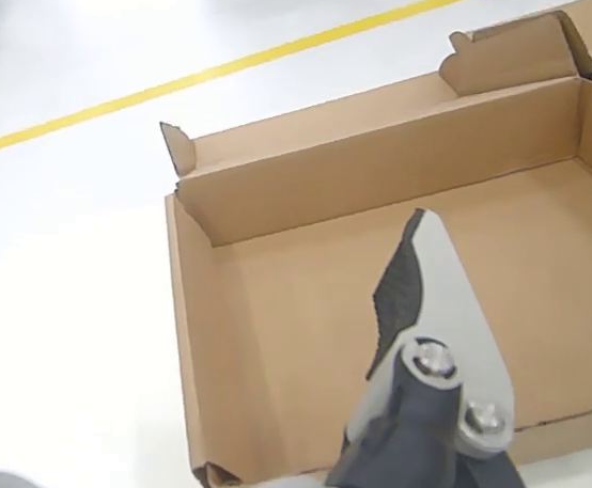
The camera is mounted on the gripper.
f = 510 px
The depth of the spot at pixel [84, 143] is 192.2 cm.
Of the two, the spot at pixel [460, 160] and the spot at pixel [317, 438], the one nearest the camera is the spot at pixel [317, 438].
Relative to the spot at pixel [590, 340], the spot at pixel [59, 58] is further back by 213.5 cm.
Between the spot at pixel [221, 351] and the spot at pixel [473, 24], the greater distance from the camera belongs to the spot at pixel [473, 24].
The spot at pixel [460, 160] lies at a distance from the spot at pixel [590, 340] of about 15.4 cm.
